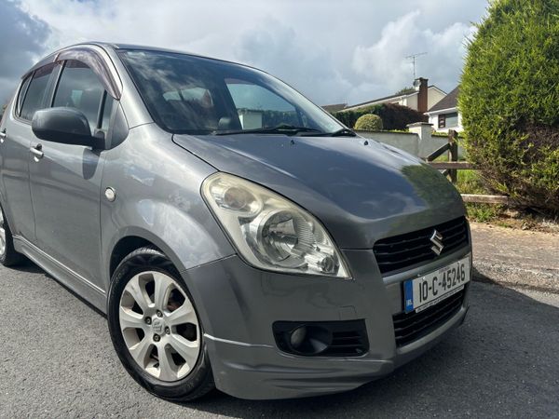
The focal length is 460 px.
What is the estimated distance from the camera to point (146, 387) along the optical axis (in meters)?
2.18

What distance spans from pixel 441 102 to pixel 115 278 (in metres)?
40.2

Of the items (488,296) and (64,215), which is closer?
(64,215)

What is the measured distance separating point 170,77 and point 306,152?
3.23 feet

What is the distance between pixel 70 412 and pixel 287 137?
170 cm

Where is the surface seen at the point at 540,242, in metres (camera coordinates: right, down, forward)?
(2.67, 0.34, 4.75)

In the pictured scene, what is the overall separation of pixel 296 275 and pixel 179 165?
0.71m

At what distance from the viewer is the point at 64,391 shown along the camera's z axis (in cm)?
225

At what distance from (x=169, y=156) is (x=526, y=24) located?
15.4 feet

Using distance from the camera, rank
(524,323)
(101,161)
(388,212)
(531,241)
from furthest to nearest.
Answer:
(531,241) > (524,323) > (101,161) > (388,212)

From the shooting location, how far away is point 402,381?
228 cm

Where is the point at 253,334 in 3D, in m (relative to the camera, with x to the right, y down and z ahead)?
(-0.10, 0.48, 1.79)

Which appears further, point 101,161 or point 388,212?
point 101,161

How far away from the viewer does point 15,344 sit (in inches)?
108

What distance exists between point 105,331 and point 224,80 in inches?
69.9

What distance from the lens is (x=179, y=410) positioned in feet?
6.84

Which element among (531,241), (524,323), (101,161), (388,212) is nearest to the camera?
(388,212)

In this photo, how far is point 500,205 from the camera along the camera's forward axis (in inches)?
226

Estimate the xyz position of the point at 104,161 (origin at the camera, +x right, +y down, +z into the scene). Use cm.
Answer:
(-88, -24, 235)

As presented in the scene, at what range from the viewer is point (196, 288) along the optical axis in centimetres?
184

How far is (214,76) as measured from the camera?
3057 millimetres

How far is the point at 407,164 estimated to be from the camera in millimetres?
2623

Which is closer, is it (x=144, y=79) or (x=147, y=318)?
(x=147, y=318)
